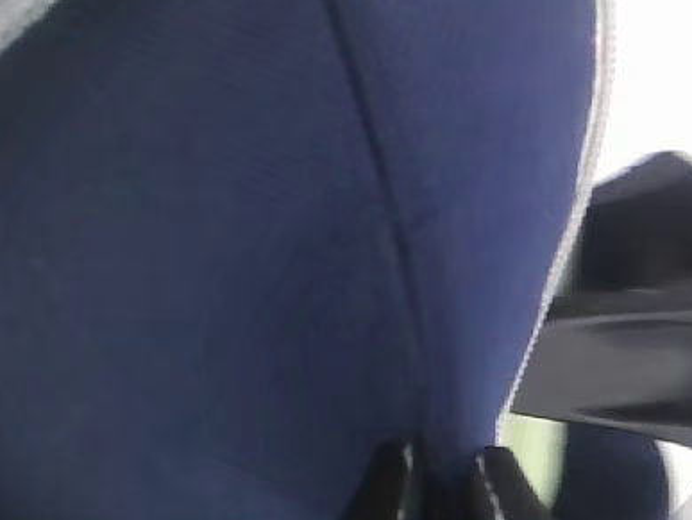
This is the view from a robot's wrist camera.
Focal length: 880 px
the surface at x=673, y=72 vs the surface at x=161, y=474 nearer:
The surface at x=161, y=474
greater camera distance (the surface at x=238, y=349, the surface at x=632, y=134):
The surface at x=632, y=134
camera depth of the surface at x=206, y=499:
13 centimeters
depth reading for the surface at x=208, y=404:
13 centimeters
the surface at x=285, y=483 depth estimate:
13 centimeters
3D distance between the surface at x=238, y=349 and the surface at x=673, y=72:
64 centimeters
